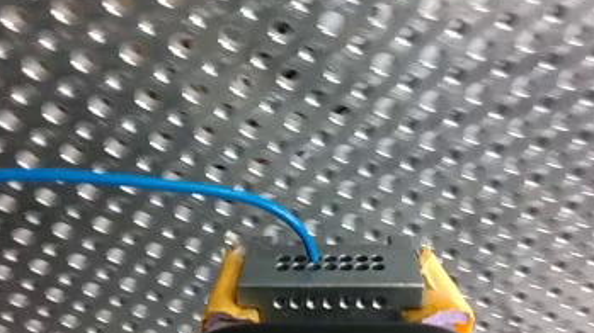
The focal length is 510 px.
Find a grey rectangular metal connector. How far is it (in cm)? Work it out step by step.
Position in the image: (361, 286)
Edge pixels: (240, 279), (421, 279)
Apparent size = 421 - 240 = 181 px
Real size ≈ 4.0 cm
Depth = focal length * real size / apparent size = 510 * 4.0 / 181 = 11.3 cm
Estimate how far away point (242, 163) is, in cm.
23.7
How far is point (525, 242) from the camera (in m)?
0.276
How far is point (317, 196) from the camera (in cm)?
25.0
